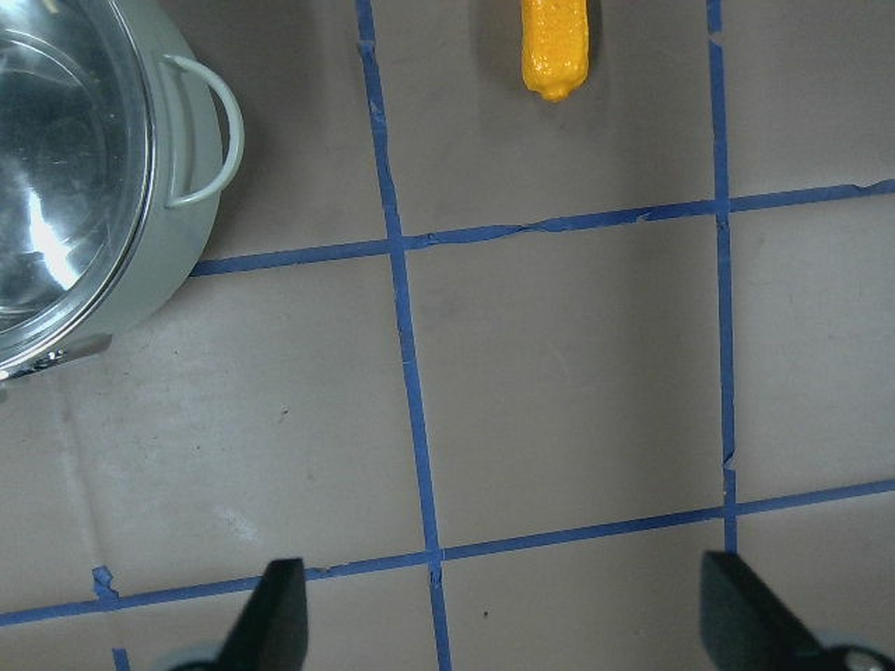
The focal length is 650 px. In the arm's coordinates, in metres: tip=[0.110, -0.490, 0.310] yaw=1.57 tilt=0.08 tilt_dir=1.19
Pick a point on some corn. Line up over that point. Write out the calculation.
Corn: at (554, 24)
Where the gripper would land: (435, 363)
Gap right in the picture ~ 0.075 m
Gap up in the picture ~ 0.218 m
Picture right, in the arm's axes = (cos(yaw), sin(yaw)) = (cos(1.57), sin(1.57)) = (0.001, 1.000)
Picture up, in the arm's axes = (-sin(yaw), cos(yaw)) = (-1.000, 0.001)
Move = gap right * picture right + gap up * picture up = 0.075 * (0.001, 1.000) + 0.218 * (-1.000, 0.001) = (-0.218, 0.075) m
New position = tip + move = (0.110, -0.490) + (-0.218, 0.075) = (-0.108, -0.415) m
Length of the move = sqrt((-0.218)**2 + 0.075**2) = 0.231 m
Lined up before the move (within 0.02 m)? 0.231 >= 0.02, so no
